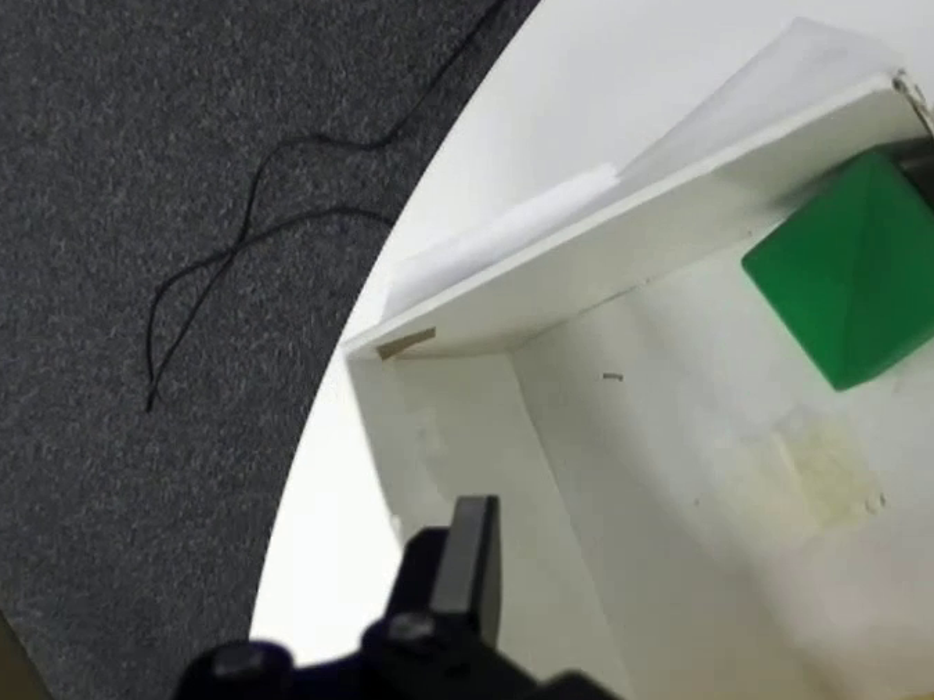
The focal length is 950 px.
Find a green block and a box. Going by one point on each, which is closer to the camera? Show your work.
Green block: pixel (866, 278), depth ≈ 26.3 cm
Box: pixel (763, 520), depth ≈ 33.6 cm
Depths: 26.3 < 33.6
Closer to the camera: green block
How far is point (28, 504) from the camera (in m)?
1.72
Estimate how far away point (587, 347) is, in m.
0.36
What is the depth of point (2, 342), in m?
1.71
